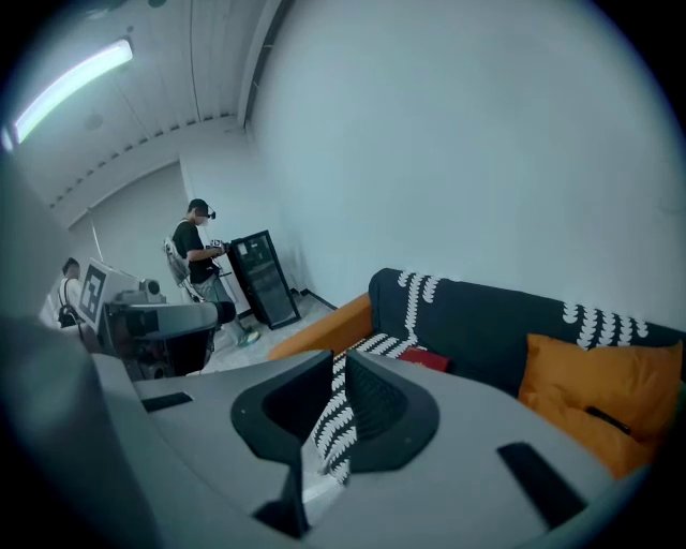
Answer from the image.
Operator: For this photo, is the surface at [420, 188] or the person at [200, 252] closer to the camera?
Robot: surface at [420, 188]
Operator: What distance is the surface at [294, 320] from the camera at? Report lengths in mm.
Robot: 1685
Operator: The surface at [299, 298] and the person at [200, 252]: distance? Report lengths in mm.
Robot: 1291
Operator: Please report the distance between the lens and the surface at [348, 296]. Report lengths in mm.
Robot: 1201
